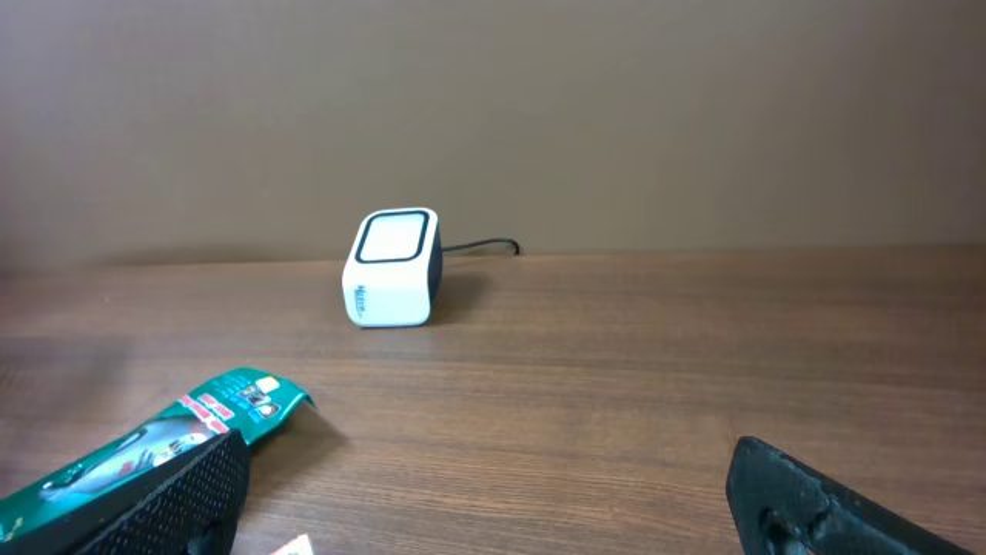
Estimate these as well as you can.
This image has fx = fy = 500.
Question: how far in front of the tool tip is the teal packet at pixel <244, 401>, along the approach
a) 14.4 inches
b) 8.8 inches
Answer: b) 8.8 inches

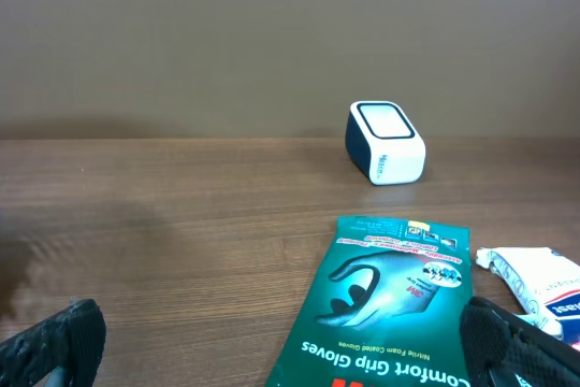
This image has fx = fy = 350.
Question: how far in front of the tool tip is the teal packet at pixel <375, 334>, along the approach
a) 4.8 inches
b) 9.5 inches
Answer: a) 4.8 inches

